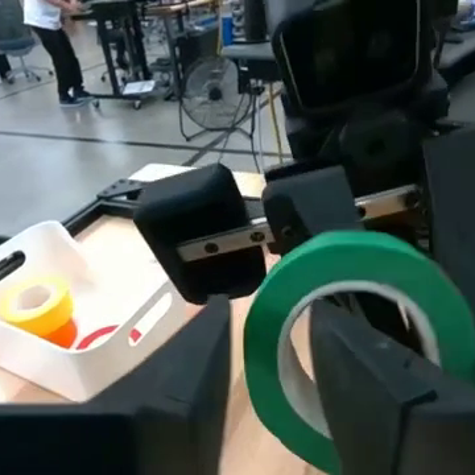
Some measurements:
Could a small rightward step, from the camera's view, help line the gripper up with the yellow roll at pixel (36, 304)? no
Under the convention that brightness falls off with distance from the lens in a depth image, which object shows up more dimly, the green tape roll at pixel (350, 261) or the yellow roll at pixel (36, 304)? the yellow roll
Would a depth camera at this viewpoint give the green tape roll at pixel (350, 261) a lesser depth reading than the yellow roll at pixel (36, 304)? yes
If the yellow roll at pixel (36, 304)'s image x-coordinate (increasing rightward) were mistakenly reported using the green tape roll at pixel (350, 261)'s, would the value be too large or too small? too large
